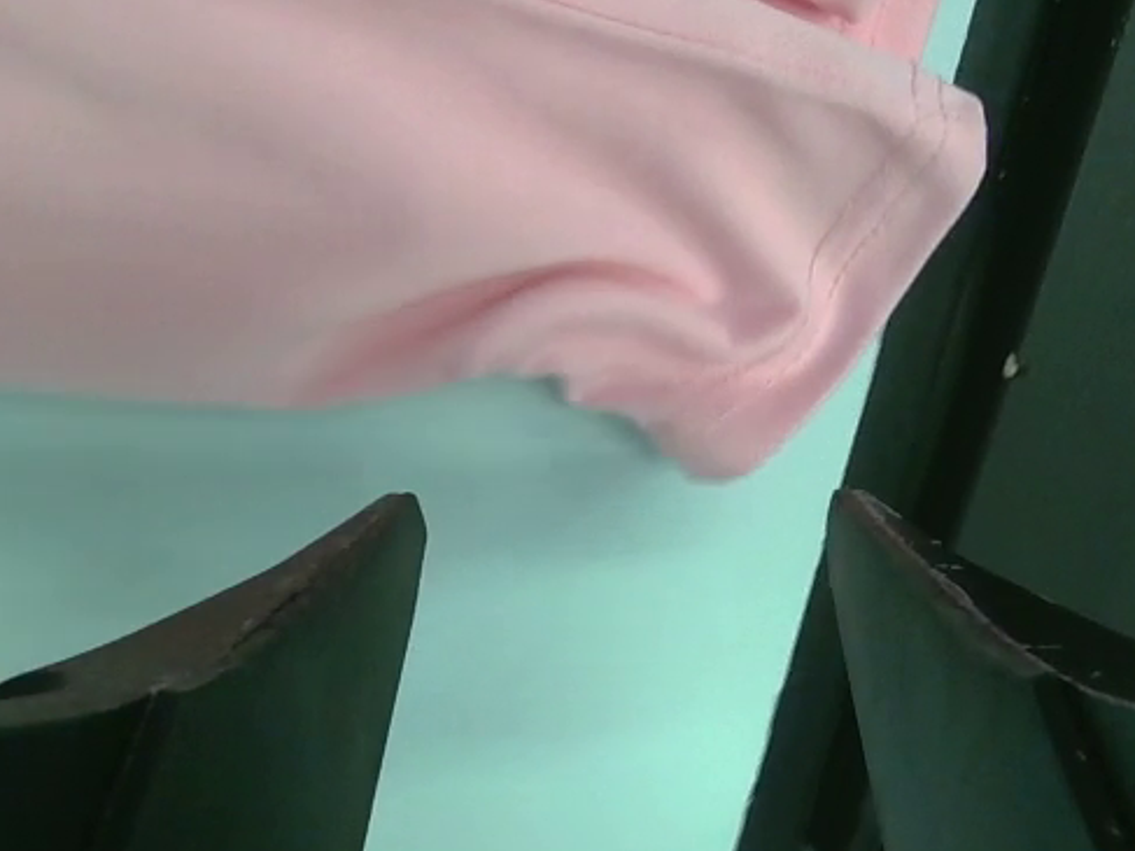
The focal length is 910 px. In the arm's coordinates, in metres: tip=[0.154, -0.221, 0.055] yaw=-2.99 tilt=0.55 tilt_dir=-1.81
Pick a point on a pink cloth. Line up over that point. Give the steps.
Pink cloth: at (259, 122)
Spot straight below the gripper: (573, 414)
Offset right in the picture ~ -0.052 m
Offset up in the picture ~ 0.058 m
Picture right, in the arm's axes = (cos(yaw), sin(yaw)) = (cos(-2.99), sin(-2.99)) = (-0.989, -0.151)
Picture up, in the arm's axes = (-sin(yaw), cos(yaw)) = (0.151, -0.989)
Move = offset right * picture right + offset up * picture up = -0.052 * (-0.989, -0.151) + 0.058 * (0.151, -0.989) = (0.060, -0.050) m
Goal = tip + move = (0.154, -0.221) + (0.060, -0.050) = (0.214, -0.271) m
Distance to move = sqrt(0.060**2 + (-0.050)**2) = 0.078 m
Already lined up (within 0.02 m)? 0.078 >= 0.02, so no
